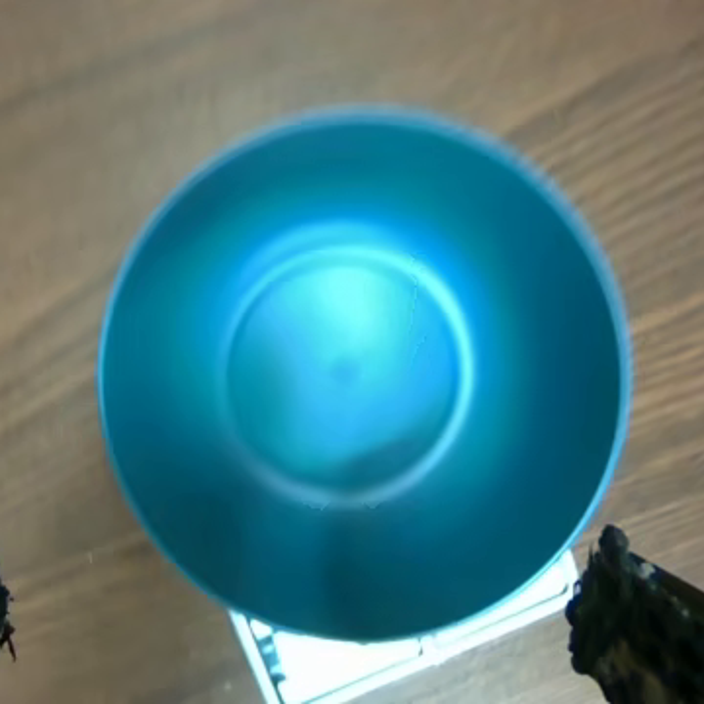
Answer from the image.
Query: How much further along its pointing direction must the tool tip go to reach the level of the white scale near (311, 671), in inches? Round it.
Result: The remaining forward travel before the fingers are even with the white scale near (311, 671) is 5in.
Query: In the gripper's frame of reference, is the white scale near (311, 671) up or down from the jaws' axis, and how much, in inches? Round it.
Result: The up/down offset of the white scale near (311, 671) from the tool axis, in the end effector's frame, is 7in down.
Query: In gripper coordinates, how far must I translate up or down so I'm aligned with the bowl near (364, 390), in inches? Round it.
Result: For the arm to point straight at the bowl near (364, 390), its up/down shift in the tool frame is 2in down.
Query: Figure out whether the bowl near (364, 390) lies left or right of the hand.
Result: The side of the gripper that the bowl near (364, 390) is on is the right.
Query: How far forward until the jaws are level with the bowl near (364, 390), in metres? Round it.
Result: The remaining forward travel before the fingers are even with the bowl near (364, 390) is 0.16m.
